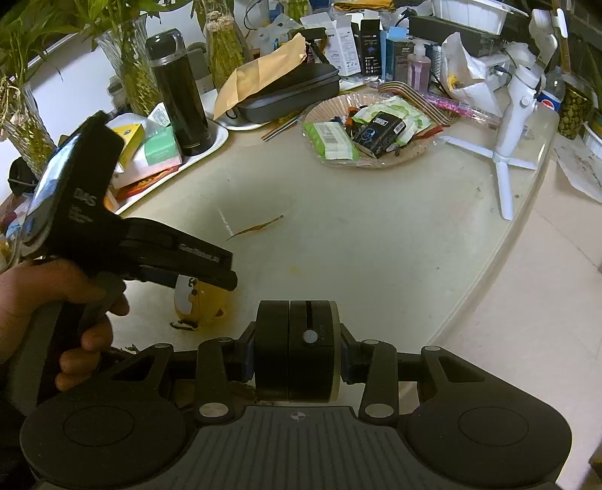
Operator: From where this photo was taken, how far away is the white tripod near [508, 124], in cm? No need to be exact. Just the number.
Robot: 29
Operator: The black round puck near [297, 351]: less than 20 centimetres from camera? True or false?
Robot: true
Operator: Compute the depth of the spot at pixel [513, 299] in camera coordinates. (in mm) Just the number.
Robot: 262
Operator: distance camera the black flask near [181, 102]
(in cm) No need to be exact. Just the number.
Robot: 39
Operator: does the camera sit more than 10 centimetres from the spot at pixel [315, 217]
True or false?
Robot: true
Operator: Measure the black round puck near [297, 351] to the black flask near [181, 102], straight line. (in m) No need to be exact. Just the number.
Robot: 0.46
